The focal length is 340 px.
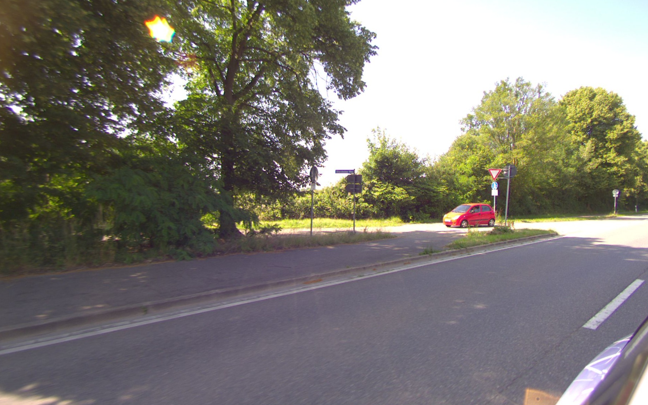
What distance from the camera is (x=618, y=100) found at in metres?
46.0

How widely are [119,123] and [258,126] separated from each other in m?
5.37

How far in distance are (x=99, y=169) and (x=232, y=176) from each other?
4.47m

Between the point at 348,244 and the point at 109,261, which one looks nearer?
the point at 109,261

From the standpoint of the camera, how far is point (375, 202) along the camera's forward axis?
87.2 ft

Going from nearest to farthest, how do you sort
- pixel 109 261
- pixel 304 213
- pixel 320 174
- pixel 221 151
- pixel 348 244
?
1. pixel 109 261
2. pixel 221 151
3. pixel 348 244
4. pixel 320 174
5. pixel 304 213

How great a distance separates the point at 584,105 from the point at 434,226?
37874mm

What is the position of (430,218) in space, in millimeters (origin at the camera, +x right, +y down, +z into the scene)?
(8491, 1225, 27548)

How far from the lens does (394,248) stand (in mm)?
10377

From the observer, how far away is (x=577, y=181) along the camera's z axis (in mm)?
43604

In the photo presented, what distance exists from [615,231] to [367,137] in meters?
15.9

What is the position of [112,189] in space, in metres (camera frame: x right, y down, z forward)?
(-4.33, -0.26, 6.98)

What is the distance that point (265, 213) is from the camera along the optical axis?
929 inches

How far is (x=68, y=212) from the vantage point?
8.51 meters

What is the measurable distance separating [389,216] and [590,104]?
3705cm

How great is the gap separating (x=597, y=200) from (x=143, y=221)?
59.2 meters

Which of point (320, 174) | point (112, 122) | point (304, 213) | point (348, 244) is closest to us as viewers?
point (112, 122)

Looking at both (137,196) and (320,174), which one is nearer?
(137,196)

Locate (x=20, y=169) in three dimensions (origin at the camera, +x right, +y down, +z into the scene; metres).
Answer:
(-5.92, -0.62, 6.65)

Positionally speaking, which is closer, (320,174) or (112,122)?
(112,122)

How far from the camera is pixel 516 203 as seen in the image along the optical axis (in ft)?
112

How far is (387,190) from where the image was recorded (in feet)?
86.0

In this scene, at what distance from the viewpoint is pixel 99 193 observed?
22.0 ft
